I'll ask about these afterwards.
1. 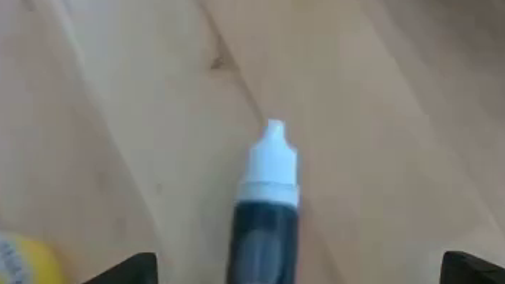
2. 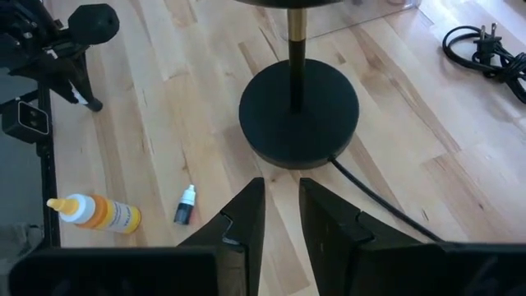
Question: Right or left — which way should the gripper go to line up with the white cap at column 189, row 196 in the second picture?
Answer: Left

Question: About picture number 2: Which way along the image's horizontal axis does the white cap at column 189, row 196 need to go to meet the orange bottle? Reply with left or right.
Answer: Left

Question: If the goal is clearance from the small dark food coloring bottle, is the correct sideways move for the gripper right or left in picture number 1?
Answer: Right

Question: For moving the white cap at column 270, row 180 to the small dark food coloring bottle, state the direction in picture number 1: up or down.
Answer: Down

